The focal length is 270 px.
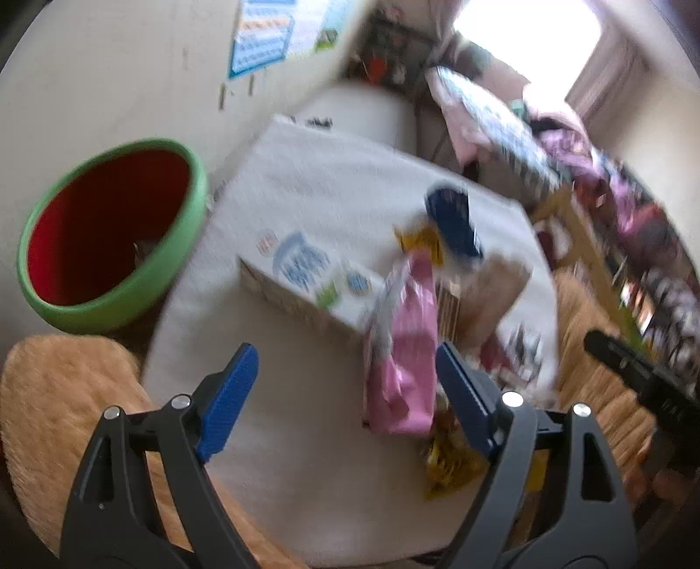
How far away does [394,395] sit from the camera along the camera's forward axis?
0.144m

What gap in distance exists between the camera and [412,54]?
1911mm

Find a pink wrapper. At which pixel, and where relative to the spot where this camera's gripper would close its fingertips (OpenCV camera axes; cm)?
(404,372), offset (3.6, 2.6, 2.9)

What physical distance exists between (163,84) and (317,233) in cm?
49.2

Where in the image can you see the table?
[306,184]

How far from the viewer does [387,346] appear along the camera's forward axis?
0.526 ft

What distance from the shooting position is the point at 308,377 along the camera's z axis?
193 millimetres

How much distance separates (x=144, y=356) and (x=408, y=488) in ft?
0.775

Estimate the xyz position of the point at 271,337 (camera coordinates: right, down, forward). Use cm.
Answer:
(-6.0, 4.8, 20.1)

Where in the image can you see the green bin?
(114, 236)

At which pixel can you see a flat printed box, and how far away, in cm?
(306, 280), 19.2 cm

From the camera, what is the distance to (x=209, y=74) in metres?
0.467

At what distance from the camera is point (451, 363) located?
93 millimetres

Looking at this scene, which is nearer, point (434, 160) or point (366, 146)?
point (366, 146)

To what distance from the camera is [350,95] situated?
5.533 feet

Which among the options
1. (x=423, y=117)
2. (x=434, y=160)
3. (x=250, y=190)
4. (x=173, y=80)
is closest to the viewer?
(x=250, y=190)

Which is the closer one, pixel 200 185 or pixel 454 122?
pixel 200 185

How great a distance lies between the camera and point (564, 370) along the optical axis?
251mm

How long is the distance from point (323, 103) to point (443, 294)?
1693mm

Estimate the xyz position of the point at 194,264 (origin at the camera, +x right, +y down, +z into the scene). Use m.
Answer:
(-0.134, -0.010, 0.210)
